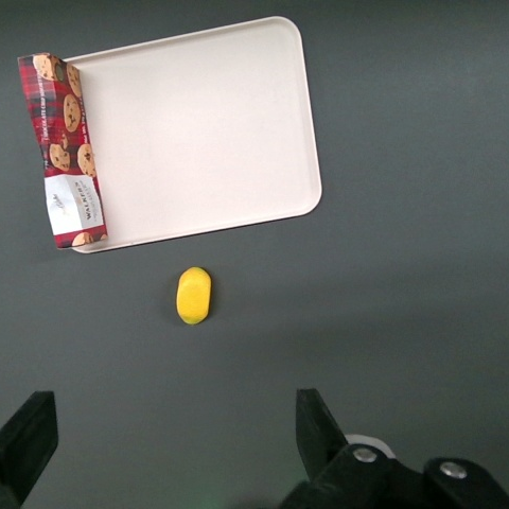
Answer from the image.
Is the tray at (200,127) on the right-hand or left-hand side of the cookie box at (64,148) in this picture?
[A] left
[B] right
B
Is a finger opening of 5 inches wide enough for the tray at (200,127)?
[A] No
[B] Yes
A
